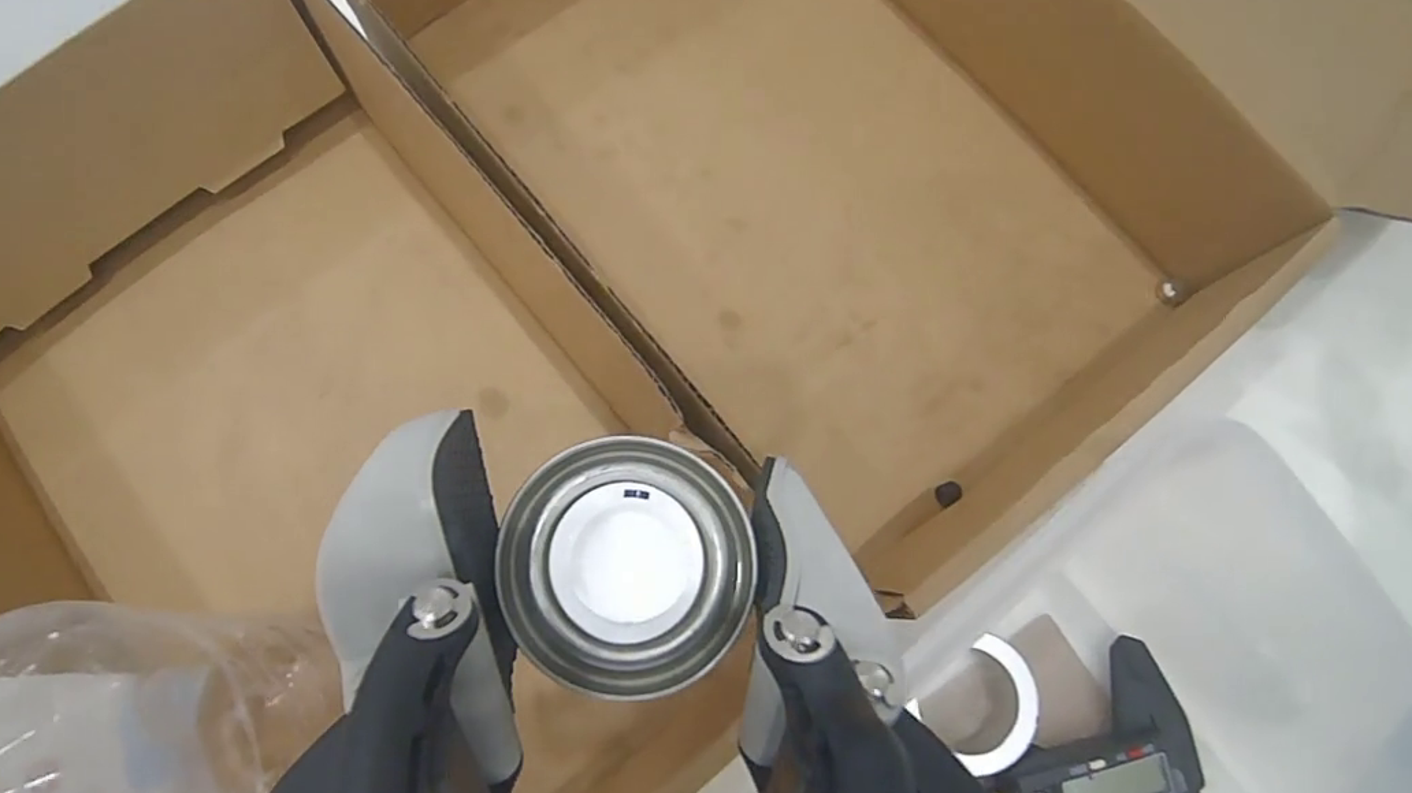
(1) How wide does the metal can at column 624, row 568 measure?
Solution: Approx. 1.8 inches
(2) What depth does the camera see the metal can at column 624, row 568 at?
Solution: Approx. 4.5 inches
